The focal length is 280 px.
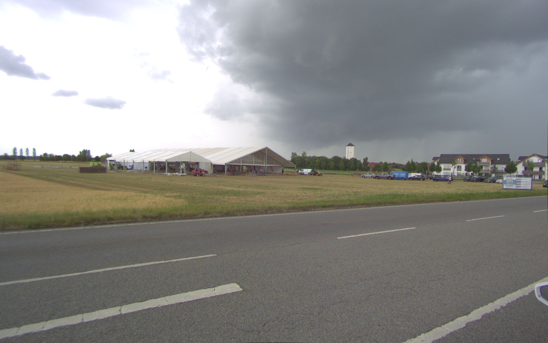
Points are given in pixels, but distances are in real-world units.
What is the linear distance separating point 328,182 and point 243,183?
15.0 meters

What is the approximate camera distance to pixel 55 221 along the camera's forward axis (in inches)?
295

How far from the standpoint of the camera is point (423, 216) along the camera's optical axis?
9836 mm

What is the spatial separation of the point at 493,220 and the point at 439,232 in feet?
11.6

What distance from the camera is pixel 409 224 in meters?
8.34

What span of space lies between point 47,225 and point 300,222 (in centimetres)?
669

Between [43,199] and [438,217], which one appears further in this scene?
[43,199]

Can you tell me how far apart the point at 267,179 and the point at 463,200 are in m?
33.3

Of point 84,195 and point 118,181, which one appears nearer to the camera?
point 84,195

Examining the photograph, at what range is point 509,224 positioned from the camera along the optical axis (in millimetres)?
8500

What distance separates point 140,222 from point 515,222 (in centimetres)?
1146

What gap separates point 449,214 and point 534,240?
13.0 feet

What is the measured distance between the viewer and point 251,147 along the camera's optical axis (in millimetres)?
77861

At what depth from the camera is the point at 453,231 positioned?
740 centimetres

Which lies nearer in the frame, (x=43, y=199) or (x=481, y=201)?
(x=43, y=199)

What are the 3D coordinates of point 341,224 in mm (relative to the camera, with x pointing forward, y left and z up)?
(8149, -1892, -1420)

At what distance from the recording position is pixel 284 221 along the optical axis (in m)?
8.47

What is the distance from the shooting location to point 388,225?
8.07 metres

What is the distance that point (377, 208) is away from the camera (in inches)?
464

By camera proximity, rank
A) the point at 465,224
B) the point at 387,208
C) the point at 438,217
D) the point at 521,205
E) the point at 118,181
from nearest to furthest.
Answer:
1. the point at 465,224
2. the point at 438,217
3. the point at 387,208
4. the point at 521,205
5. the point at 118,181

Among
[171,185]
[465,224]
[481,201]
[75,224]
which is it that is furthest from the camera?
[171,185]

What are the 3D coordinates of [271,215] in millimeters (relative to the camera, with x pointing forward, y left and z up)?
(9651, 156, -1379)

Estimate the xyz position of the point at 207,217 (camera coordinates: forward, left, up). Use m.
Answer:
(8.82, 2.14, -1.34)
